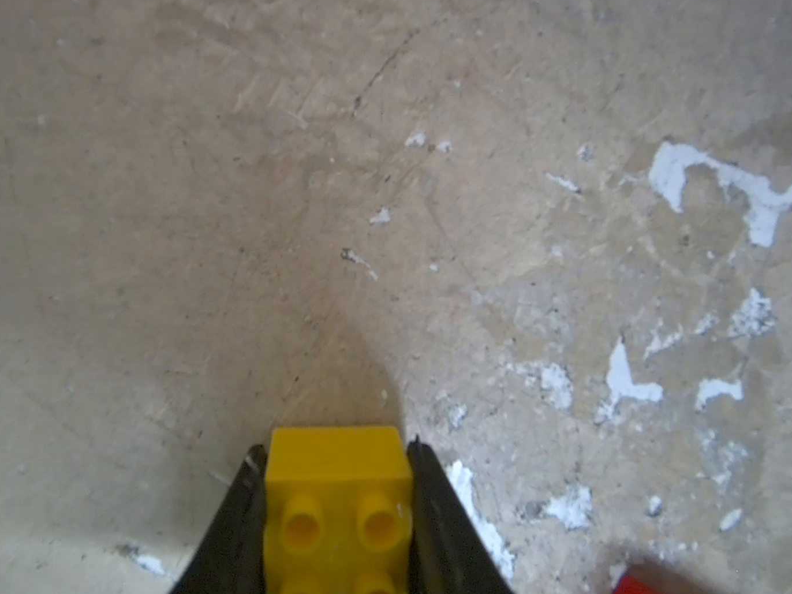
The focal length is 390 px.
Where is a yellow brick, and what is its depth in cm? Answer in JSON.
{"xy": [337, 532], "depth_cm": 7.4}
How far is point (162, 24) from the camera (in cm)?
8.8
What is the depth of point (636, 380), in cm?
11.0
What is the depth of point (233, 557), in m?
0.063
